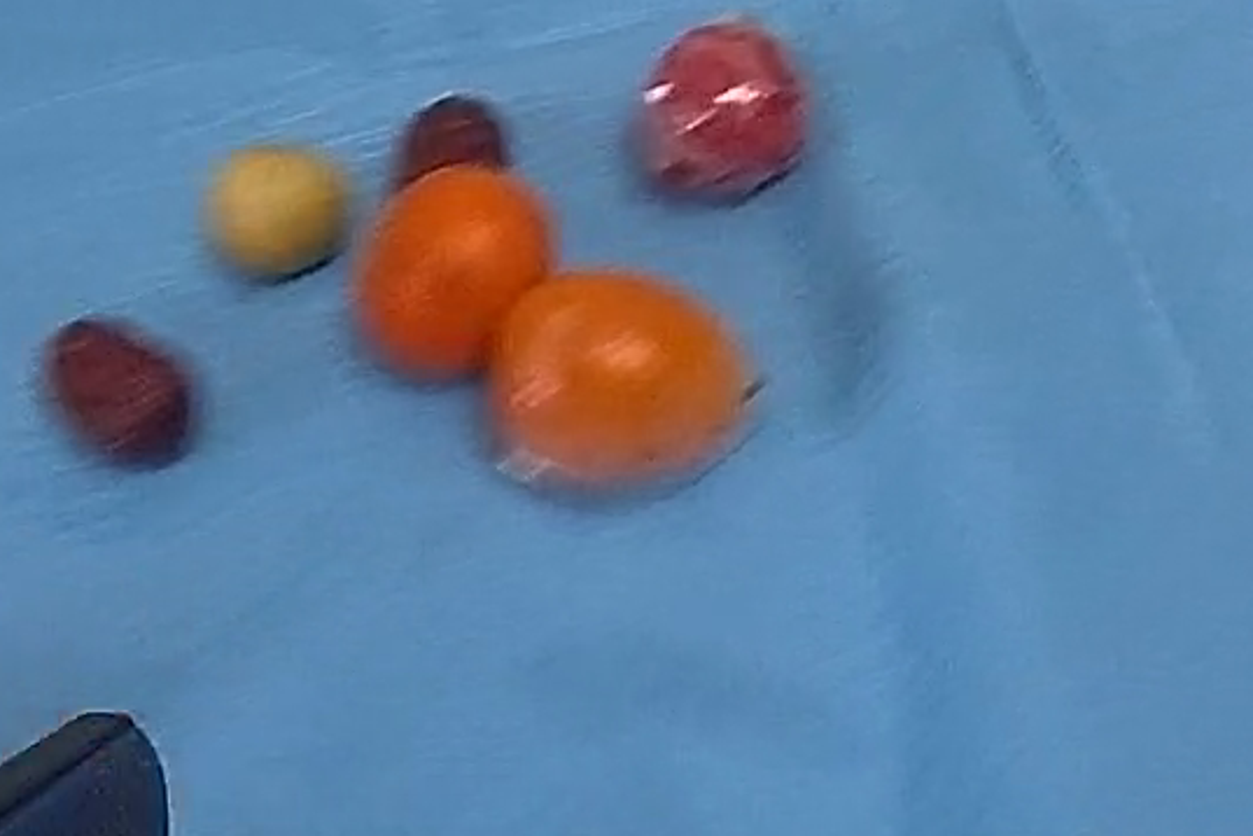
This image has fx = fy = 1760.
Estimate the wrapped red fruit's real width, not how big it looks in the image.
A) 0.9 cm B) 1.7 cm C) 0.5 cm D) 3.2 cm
D) 3.2 cm
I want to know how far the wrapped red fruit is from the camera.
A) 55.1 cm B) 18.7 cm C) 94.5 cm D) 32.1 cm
D) 32.1 cm
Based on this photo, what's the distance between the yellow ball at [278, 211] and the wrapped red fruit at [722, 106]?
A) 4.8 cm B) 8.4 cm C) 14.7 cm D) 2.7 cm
B) 8.4 cm
